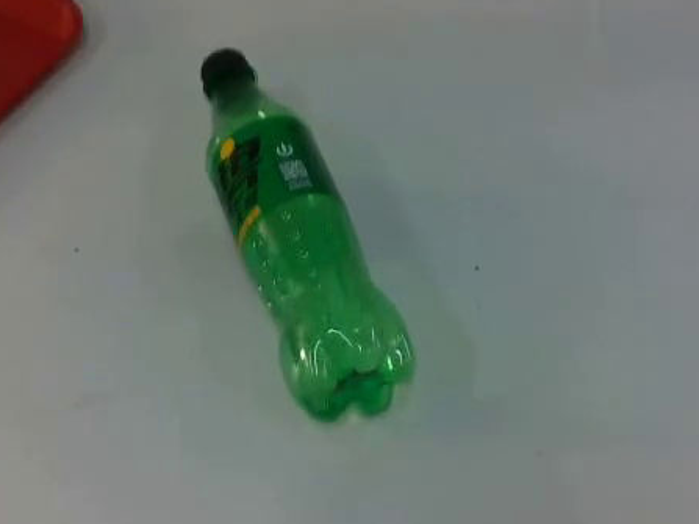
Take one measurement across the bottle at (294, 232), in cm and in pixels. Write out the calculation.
Real size ≈ 5.6 cm
Edges: (241, 253), (348, 213)
Apparent size = √((348 − 241)² + (253 − 213)²) = 114 px
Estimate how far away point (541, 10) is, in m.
0.586
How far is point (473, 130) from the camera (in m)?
0.540
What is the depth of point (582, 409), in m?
0.443
